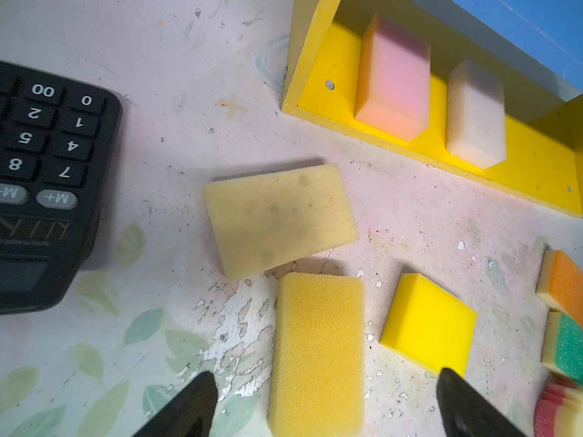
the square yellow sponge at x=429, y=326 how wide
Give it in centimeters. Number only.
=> 9.1
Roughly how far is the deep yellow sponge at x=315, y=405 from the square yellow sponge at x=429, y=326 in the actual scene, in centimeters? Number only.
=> 12.2
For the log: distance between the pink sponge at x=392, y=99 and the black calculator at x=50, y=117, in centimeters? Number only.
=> 25.3
